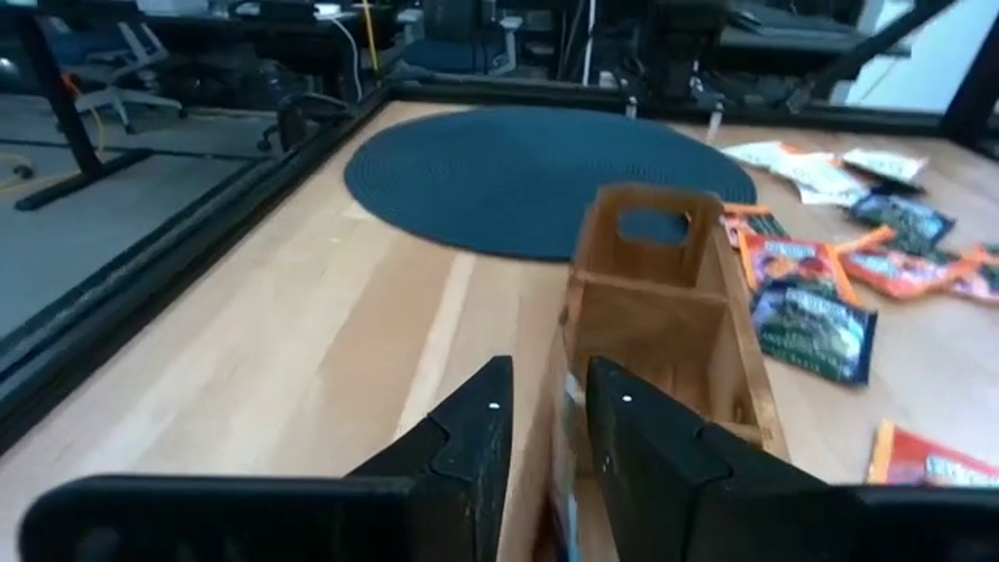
**If detections are sorted by top-left-origin y in ascending order, which comes first, the packet at (814,328) or the dark sachet at (921,225)?**
the dark sachet

**Should a centred tool travel towards or away from the left side of the frame to grab the wooden tray at (657,303)?**
away from

